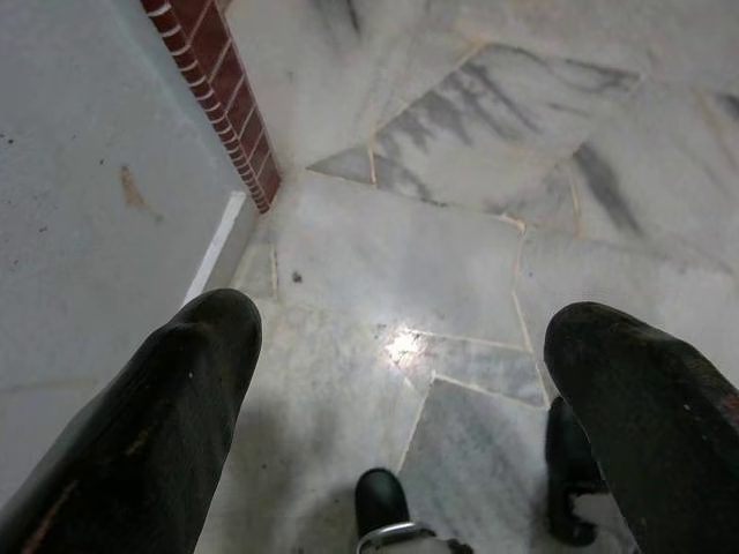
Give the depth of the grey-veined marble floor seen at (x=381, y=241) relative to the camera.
69.8 cm
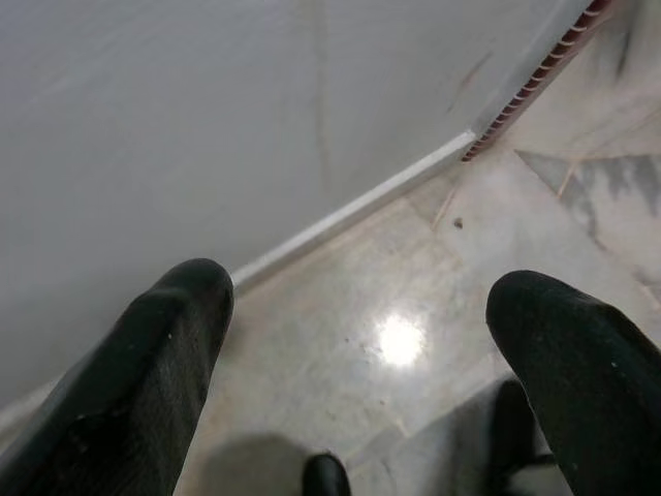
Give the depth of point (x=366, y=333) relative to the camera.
64.6 cm
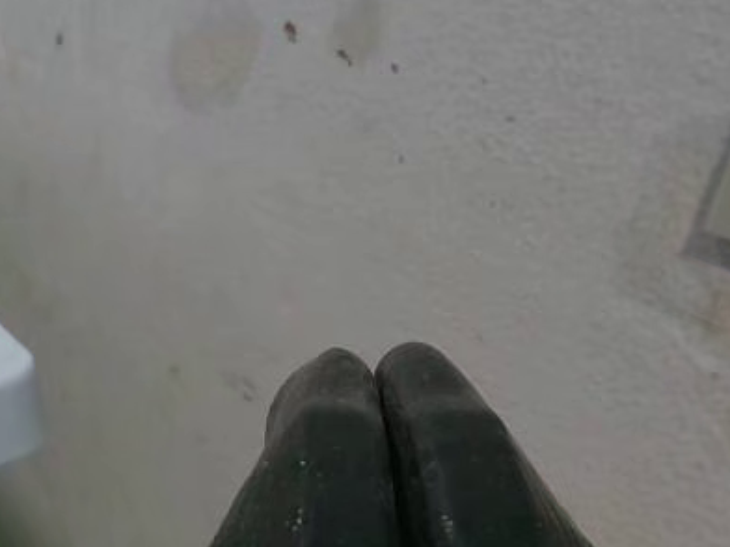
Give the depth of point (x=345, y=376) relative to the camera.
8.6 cm
